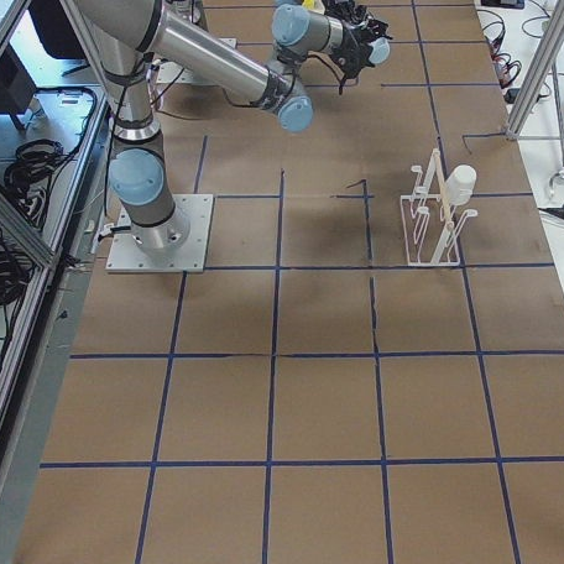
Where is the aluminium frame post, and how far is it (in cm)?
(560, 24), 109.9 cm
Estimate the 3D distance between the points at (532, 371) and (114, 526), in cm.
93.4
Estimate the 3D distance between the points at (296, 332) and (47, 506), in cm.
61.5
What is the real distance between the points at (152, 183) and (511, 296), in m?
0.896
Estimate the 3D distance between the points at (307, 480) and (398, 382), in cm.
28.7
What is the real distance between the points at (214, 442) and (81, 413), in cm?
30.6
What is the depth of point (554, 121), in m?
1.539
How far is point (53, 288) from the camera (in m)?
2.052
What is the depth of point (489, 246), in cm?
120.7
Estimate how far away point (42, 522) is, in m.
0.891
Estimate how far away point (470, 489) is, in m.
0.915
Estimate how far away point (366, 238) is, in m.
1.223
